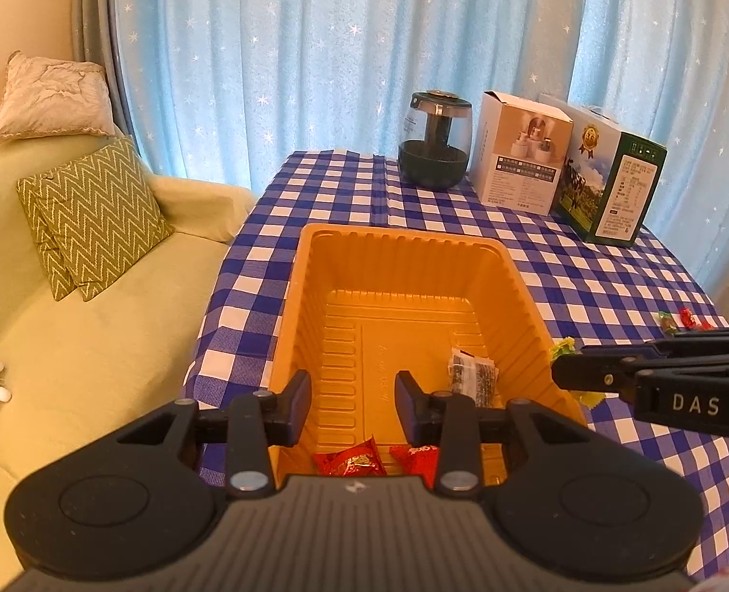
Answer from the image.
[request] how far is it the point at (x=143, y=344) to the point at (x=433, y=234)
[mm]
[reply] about 695 mm
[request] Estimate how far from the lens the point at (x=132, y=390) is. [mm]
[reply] about 625 mm
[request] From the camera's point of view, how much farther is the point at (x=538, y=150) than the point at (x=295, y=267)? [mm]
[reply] about 205 mm
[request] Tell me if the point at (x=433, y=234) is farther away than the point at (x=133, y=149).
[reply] no
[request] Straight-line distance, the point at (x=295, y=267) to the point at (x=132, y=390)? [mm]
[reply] about 584 mm
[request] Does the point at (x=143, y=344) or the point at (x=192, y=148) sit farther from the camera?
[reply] the point at (x=192, y=148)
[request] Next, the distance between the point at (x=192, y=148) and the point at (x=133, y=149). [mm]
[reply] about 209 mm
